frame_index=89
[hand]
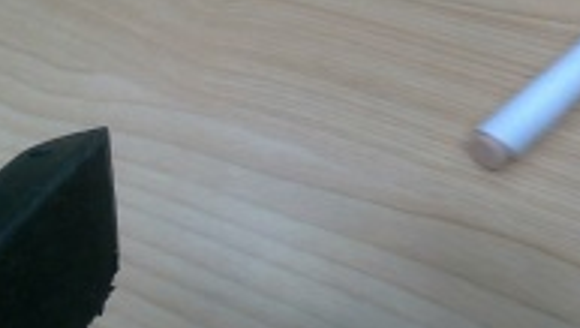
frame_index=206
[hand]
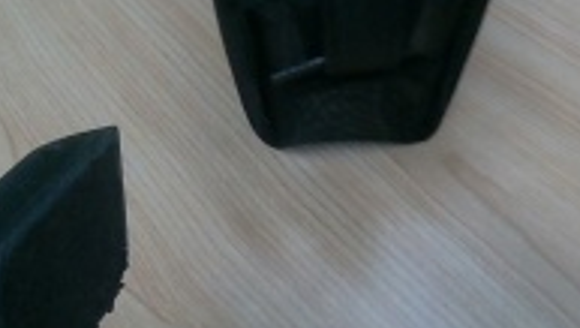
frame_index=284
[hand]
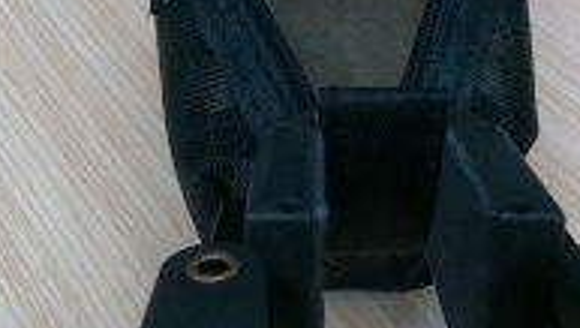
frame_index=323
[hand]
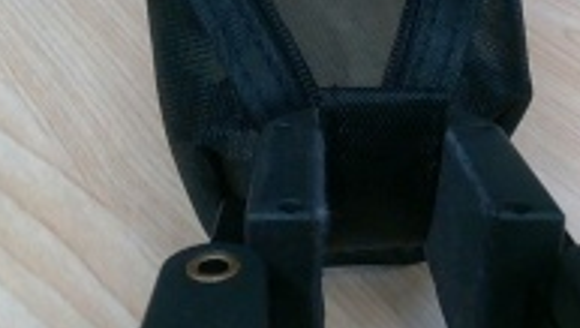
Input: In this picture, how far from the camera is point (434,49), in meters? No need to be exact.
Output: ~0.10 m
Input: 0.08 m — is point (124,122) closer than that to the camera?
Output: no
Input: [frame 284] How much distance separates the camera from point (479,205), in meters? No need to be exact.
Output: ~0.08 m
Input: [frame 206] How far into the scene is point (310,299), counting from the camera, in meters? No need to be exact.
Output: ~0.17 m
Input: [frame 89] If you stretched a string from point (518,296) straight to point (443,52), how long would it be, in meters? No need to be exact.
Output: ~0.08 m
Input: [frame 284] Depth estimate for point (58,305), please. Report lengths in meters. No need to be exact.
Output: ~0.16 m
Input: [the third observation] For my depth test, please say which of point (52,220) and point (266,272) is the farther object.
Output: point (52,220)
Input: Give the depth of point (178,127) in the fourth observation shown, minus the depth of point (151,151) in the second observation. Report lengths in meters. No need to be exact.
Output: -0.09 m
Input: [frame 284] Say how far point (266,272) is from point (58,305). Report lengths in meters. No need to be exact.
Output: ~0.10 m
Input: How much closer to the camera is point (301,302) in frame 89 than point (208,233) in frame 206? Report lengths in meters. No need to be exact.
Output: 0.03 m
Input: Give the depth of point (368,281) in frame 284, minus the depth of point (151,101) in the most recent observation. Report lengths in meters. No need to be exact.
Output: -0.05 m
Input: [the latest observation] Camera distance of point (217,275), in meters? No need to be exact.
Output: ~0.07 m
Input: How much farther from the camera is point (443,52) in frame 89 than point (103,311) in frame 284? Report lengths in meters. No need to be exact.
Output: 0.04 m
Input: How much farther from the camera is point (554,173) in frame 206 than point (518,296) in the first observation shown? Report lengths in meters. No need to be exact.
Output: 0.04 m
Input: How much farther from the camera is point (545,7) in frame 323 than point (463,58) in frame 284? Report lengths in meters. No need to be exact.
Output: 0.11 m
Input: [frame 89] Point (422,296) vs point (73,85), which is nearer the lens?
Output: point (422,296)
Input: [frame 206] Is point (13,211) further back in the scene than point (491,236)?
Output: no
